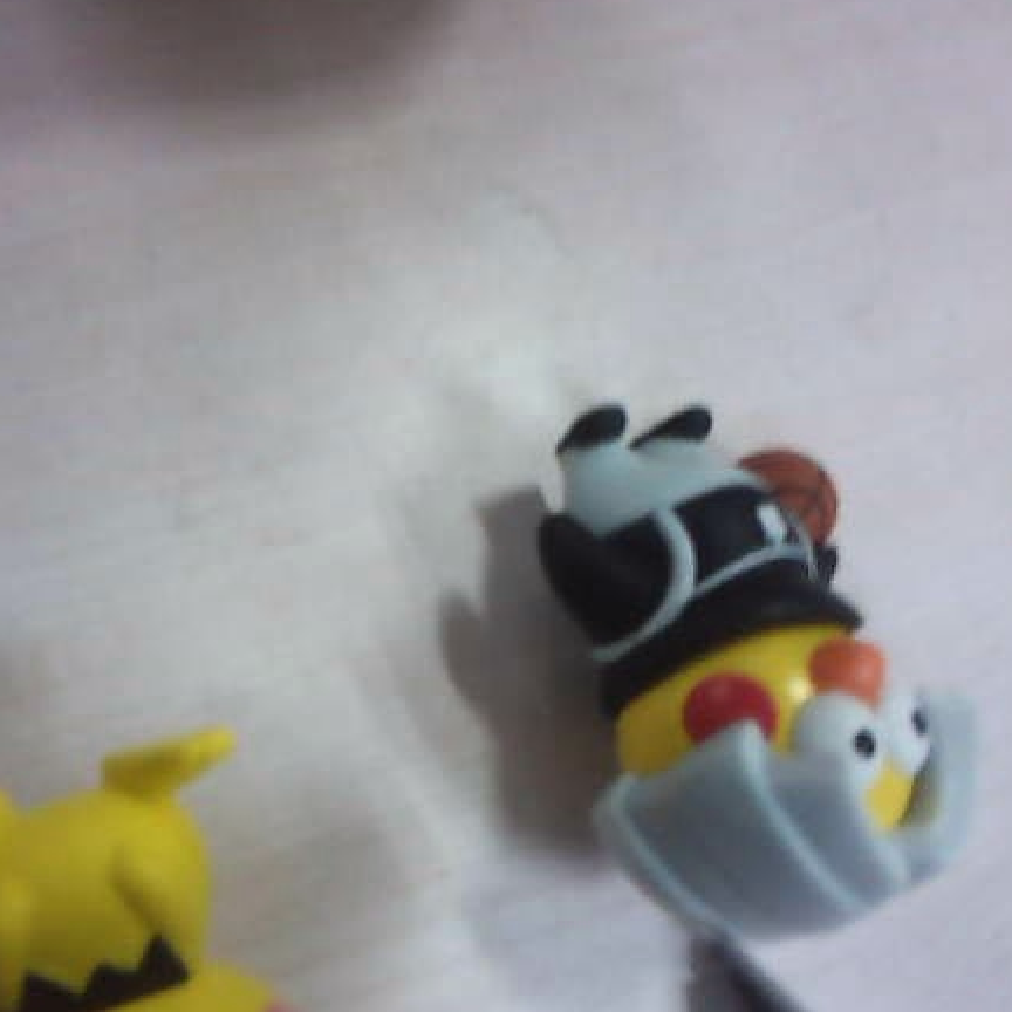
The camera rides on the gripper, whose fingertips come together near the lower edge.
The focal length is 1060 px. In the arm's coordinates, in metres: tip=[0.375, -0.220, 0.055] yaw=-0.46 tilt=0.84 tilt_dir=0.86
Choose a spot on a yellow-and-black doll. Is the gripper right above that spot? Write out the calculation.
Yellow-and-black doll: at (99, 954)
Where the gripper would land: (283, 974)
Error right in the image ≈ -0.017 m
Error up in the image ≈ 0.002 m
Image right, in the arm's axes = (cos(yaw), sin(yaw)) = (cos(-0.46), sin(-0.46)) = (0.896, -0.444)
Image up, in the arm's axes = (-sin(yaw), cos(yaw)) = (0.444, 0.896)
Move = error right × image right + error up × image up = -0.017 × (0.896, -0.444) + 0.002 × (0.444, 0.896) = (-0.014, 0.009) m
New position = tip + move = (0.375, -0.220) + (-0.014, 0.009) = (0.361, -0.211) m
Length of the move = √((-0.014)² + 0.009²) = 0.017 m
Lined up (within 0.02 m)? 0.017 < 0.02, so yes
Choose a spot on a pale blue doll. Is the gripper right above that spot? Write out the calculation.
Pale blue doll: at (743, 689)
Where the gripper would land: (283, 974)
Error right in the image ≈ 0.043 m
Error up in the image ≈ 0.027 m
Image right, in the arm's axes = (cos(yaw), sin(yaw)) = (cos(-0.46), sin(-0.46)) = (0.896, -0.444)
Image up, in the arm's axes = (-sin(yaw), cos(yaw)) = (0.444, 0.896)
Move = error right × image right + error up × image up = 0.043 × (0.896, -0.444) + 0.027 × (0.444, 0.896) = (0.051, 0.005) m
New position = tip + move = (0.375, -0.220) + (0.051, 0.005) = (0.426, -0.215) m
Length of the move = √(0.051² + 0.005²) = 0.051 m
Lined up (within 0.02 m)? 0.051 ≥ 0.02, so no
